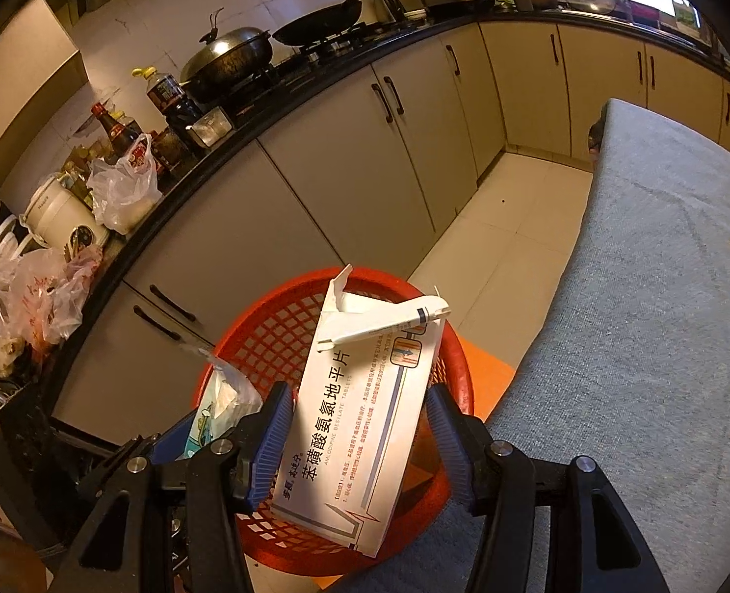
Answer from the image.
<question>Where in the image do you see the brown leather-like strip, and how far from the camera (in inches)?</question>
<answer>not in view</answer>
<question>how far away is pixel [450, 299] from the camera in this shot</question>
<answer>39.9 in</answer>
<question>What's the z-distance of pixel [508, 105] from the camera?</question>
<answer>43.4 in</answer>
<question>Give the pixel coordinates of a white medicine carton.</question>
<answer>[357, 423]</answer>
